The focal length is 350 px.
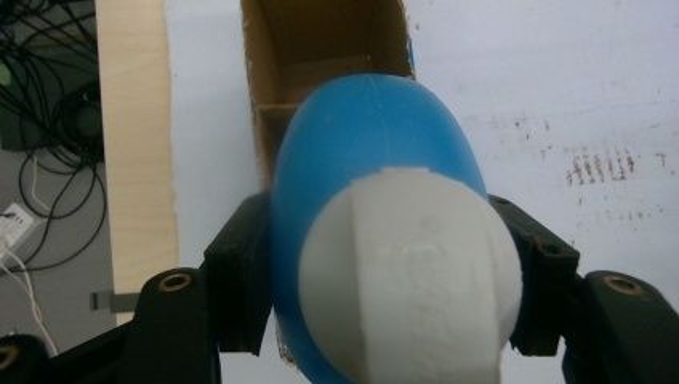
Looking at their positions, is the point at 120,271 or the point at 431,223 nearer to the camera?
the point at 431,223

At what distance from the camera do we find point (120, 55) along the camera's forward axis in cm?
39.9

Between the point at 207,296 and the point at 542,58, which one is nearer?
the point at 207,296

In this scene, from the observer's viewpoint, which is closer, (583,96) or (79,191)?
(583,96)

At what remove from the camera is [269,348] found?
1.200 feet

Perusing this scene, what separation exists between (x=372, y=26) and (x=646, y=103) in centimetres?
30.5

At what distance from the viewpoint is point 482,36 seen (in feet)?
1.228

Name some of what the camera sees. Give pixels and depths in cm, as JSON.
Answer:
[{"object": "white cap", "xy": [409, 277], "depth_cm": 5.1}]

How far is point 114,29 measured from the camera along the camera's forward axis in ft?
1.316

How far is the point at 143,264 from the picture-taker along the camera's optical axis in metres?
0.386

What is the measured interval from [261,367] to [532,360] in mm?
280

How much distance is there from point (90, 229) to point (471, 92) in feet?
3.716

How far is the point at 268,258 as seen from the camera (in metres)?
0.084

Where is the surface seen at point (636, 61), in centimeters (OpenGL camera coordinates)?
(31.7, 14.0, -36.9)

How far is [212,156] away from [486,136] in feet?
0.963

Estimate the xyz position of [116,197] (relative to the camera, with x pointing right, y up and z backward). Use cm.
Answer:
(-25.4, -0.6, -39.1)

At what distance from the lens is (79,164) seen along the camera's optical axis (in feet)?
3.397

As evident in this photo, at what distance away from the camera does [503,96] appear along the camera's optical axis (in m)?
0.369
